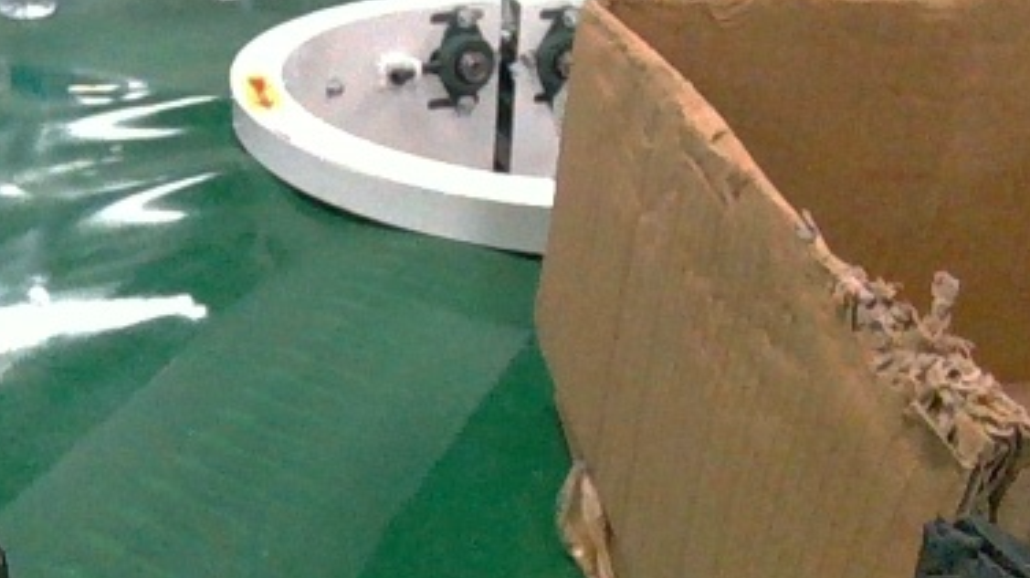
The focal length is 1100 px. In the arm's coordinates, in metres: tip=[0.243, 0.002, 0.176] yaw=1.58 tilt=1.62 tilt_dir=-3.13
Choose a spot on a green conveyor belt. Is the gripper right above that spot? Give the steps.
Green conveyor belt: pixel (168, 461)
Going straight down, the gripper lands: below the picture
Offset right in the picture ≈ -0.103 m
Offset up in the picture ≈ 0.327 m
Picture right, in the arm's axes = (cos(yaw), sin(yaw)) = (cos(1.58), sin(1.58)) = (-0.009, 1.000)
Picture up, in the arm's axes = (-sin(yaw), cos(yaw)) = (-1.000, -0.009)
Move = offset right · picture right + offset up · picture up = -0.103 · (-0.009, 1.000) + 0.327 · (-1.000, -0.009) = (-0.326, -0.106) m
Target = tip + move = (0.243, 0.002) + (-0.326, -0.106) = (-0.083, -0.104) m
Distance to move = √((-0.326)² + (-0.106)²) = 0.343 m
Lined up (within 0.02 m)? 0.343 ≥ 0.02, so no
